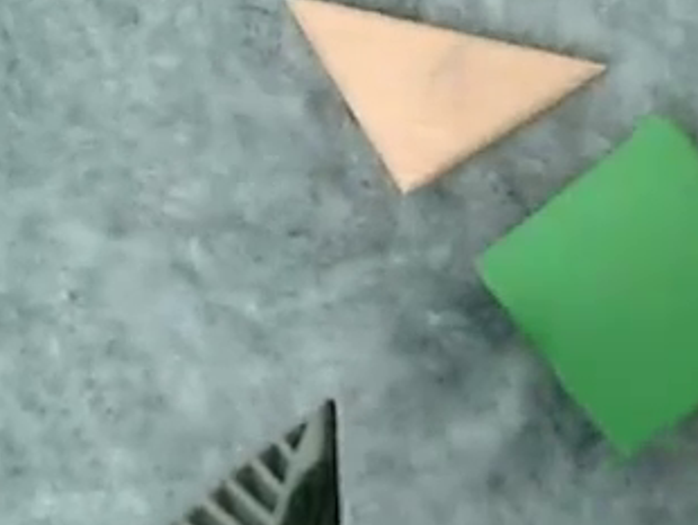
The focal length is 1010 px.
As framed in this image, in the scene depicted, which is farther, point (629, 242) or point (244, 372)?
point (244, 372)

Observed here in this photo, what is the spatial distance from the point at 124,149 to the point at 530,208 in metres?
0.064

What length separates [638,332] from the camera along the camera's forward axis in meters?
0.139

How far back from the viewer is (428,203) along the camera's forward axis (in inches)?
6.16

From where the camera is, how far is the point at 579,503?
15.0 cm

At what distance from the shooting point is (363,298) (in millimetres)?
159

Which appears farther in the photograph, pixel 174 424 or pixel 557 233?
pixel 174 424

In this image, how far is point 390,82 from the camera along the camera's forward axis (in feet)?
0.495

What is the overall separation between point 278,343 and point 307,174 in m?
0.027

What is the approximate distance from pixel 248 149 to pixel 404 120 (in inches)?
1.09

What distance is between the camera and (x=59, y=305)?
16.7cm

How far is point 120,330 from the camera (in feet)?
0.545

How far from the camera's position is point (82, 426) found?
0.547ft

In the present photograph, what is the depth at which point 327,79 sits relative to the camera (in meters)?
0.161

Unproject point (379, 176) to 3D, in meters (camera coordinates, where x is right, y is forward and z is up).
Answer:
(0.005, 0.159, 0.013)

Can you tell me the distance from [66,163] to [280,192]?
0.111ft

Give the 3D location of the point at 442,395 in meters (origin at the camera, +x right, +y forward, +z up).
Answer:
(0.014, 0.155, -0.020)

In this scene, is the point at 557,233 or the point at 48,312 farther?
the point at 48,312

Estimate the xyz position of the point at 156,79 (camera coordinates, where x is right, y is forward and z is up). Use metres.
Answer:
(-0.030, 0.165, 0.028)

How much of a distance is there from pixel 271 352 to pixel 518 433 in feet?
0.135
